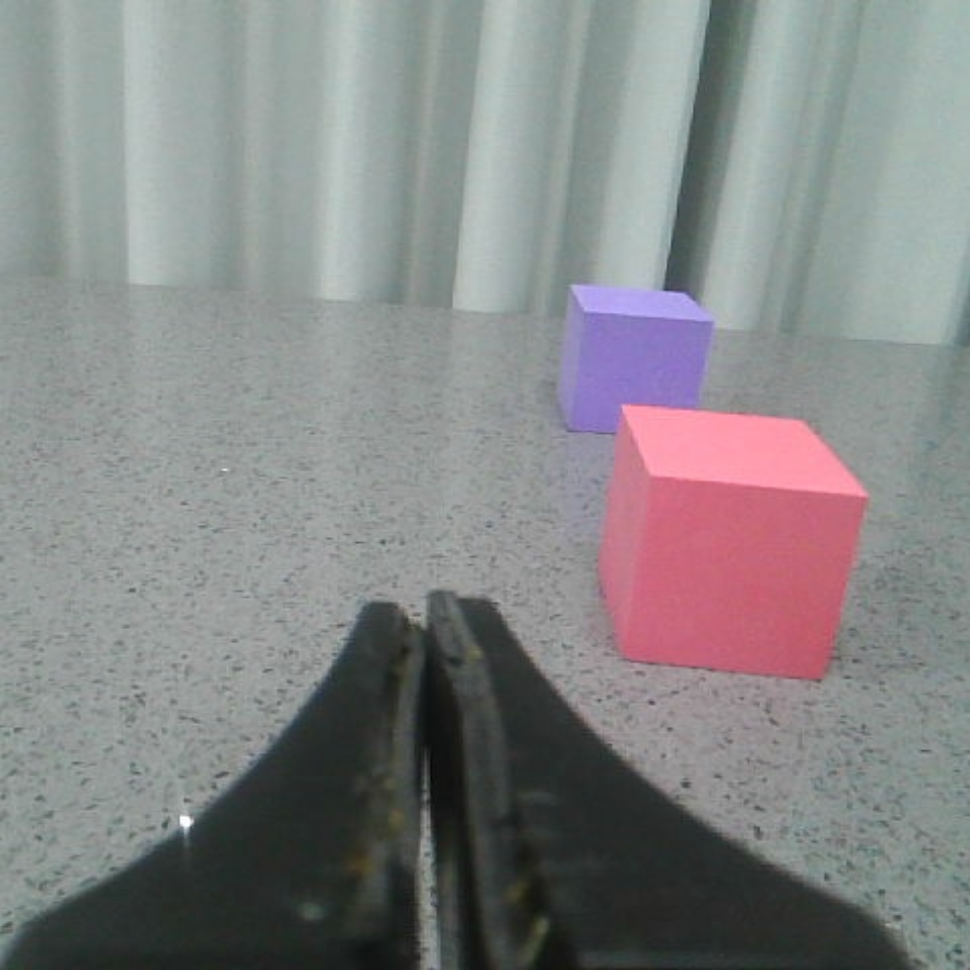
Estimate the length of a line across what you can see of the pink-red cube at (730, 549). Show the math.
Real size ≈ 8.2 cm
Endpoints: (717, 667), (746, 414)
Size in the image = √((746 - 717)² + (667 - 414)²) = 255 px
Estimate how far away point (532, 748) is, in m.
0.082
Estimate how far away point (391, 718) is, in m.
0.089
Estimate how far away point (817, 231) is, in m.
0.718
